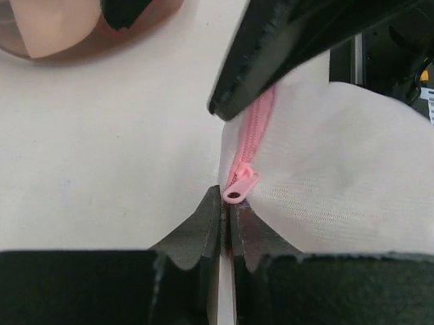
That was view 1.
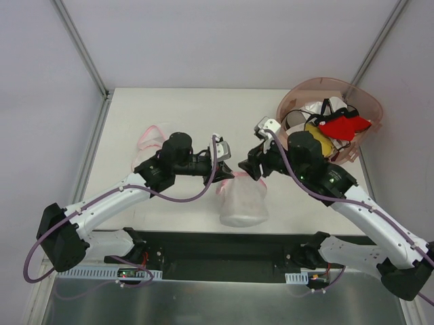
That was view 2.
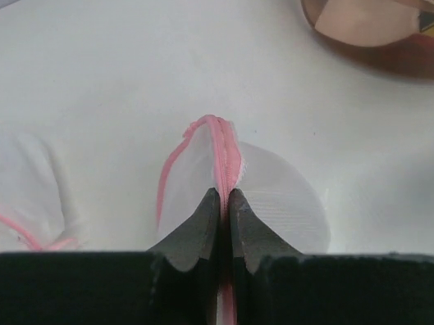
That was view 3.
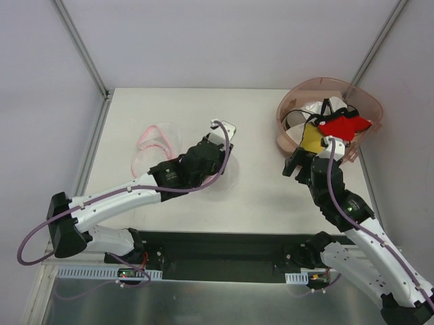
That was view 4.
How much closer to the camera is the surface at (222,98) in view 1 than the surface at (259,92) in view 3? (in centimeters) 34.5 centimetres
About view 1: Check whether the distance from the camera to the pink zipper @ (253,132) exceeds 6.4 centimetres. yes
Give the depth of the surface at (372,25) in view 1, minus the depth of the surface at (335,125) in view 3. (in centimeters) -31.6 centimetres
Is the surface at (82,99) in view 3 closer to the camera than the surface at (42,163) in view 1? no
